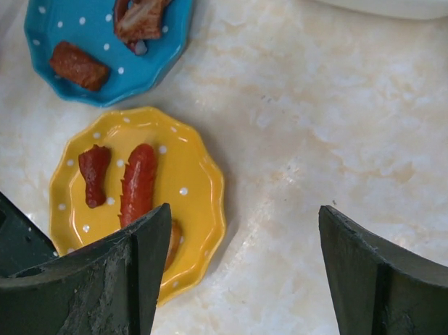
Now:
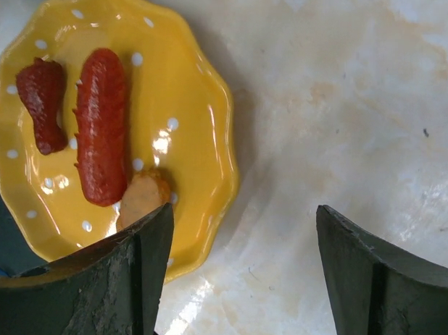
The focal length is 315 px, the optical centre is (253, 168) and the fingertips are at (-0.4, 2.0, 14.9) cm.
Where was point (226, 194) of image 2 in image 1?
[217, 235]
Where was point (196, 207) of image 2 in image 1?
[196, 245]
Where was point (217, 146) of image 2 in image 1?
[213, 205]
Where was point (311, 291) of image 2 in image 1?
[270, 302]
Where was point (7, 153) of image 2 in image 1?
[58, 205]
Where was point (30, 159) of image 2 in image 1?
[73, 211]
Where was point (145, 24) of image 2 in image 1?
[170, 130]
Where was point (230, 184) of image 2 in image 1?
[221, 229]
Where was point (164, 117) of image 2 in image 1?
[178, 187]
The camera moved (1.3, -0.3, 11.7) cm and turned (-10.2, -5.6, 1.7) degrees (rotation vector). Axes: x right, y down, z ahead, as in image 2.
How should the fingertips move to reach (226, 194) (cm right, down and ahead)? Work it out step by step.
Match in image 1: (217, 235)
Lens distortion: small
Without the rotation = (217, 235) rotated by (10.2, 5.6, -1.7) degrees = (250, 178)
Disparity in x = 250 - 226 = 24 px
Pixels from centre = 250 - 253 = -3 px
Depth = (focal length * move right - pixels from centre * move ahead) / disparity = (315 * 1.3 - (-3) * 11.7) / 24 = (409.5 - (-35.1)) / 24 = 444.6 / 24 = 18.5 cm
Right of the camera = (x - centre x) * depth / focal length = (226 - 253) * 18.5 / 315 = -1.6 cm
Down from the camera = (y - centre y) * depth / focal length = (194 - 168) * 18.5 / 315 = 1.5 cm
Offset = (right, down, depth) - fingertips = (-1.6, 1.5, 18.5) - (-0.4, 2.0, 14.9) = (-1.2, -0.5, 3.6) cm
Would the fingertips close on that exact spot? no
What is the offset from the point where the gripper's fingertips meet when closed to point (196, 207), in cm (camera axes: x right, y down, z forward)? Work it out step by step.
Match in image 1: (196, 245)
Lens distortion: small
Without the rotation = (196, 245) rotated by (10.2, 5.6, -1.7) degrees = (230, 188)
Disparity in x = 230 - 196 = 34 px
Pixels from centre = 230 - 253 = -23 px
Depth = (focal length * move right - pixels from centre * move ahead) / disparity = (315 * 1.3 - (-23) * 11.7) / 34 = (409.5 - (-269.1)) / 34 = 678.6 / 34 = 20.0 cm
Right of the camera = (x - centre x) * depth / focal length = (196 - 253) * 20.0 / 315 = -3.6 cm
Down from the camera = (y - centre y) * depth / focal length = (207 - 168) * 20.0 / 315 = 2.5 cm
Offset = (right, down, depth) - fingertips = (-3.6, 2.5, 20.0) - (-0.4, 2.0, 14.9) = (-3.2, 0.5, 5.1) cm
Would the fingertips close on that exact spot? no
